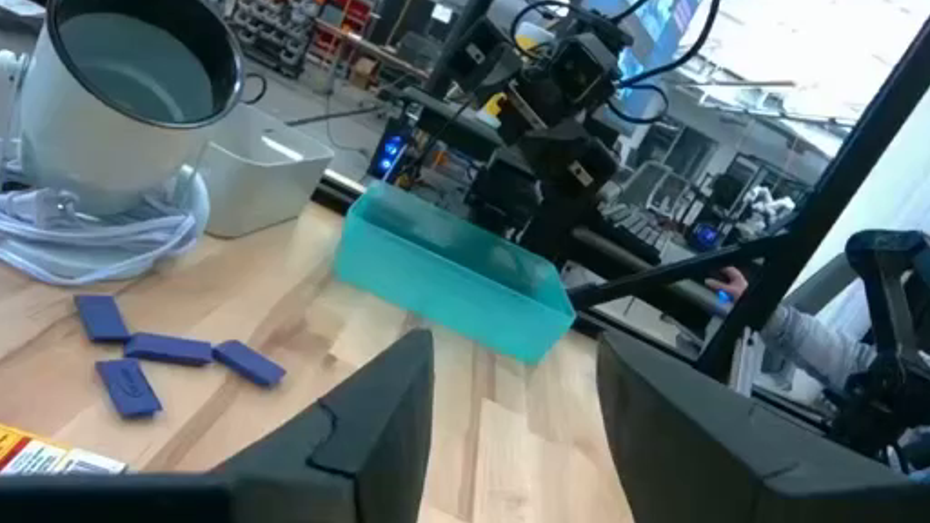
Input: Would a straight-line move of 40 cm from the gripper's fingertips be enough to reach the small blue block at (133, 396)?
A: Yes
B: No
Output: A
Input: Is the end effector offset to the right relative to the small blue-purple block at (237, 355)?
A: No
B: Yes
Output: B
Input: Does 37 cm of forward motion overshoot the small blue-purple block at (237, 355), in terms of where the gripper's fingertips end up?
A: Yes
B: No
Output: A
